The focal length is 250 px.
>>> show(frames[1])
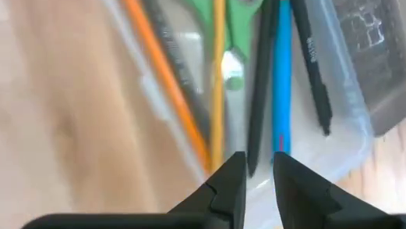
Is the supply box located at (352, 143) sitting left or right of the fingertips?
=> Right
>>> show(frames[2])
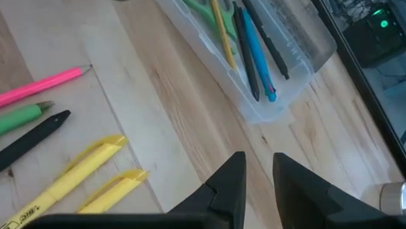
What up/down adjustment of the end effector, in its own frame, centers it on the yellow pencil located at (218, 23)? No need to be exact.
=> Up by 6 centimeters
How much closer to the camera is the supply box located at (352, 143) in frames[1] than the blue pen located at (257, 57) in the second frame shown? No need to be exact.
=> 13 centimeters
